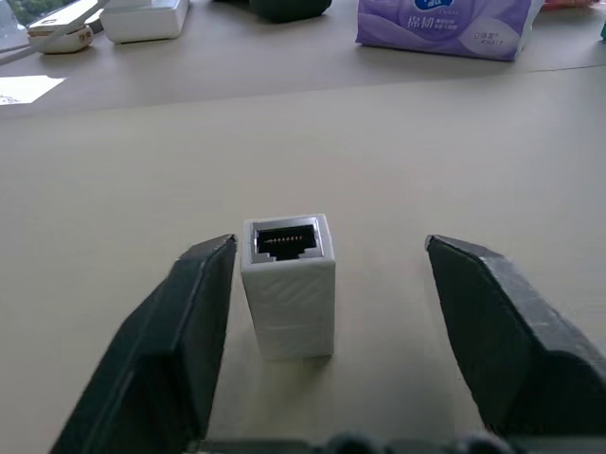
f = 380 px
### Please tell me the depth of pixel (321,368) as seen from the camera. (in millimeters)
101 mm

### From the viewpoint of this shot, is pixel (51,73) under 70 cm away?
Yes

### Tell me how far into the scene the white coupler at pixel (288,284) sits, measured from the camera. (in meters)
0.092 m

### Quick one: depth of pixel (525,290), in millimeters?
67 mm

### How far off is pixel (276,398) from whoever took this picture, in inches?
3.8 in

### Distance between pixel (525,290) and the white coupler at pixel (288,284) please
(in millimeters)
50 mm

